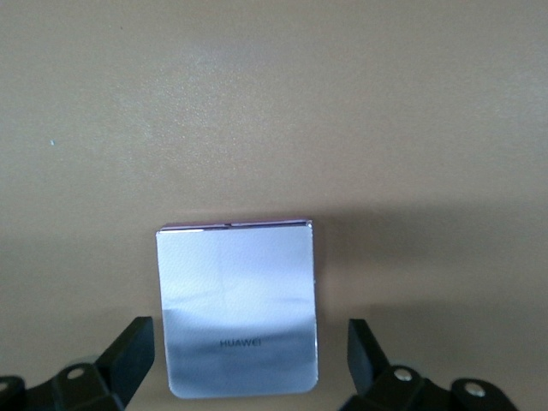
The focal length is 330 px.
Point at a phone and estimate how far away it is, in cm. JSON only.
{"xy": [237, 308], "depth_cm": 15.9}
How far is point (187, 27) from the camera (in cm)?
16.6
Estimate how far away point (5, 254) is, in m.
0.177
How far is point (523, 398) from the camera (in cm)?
17.2
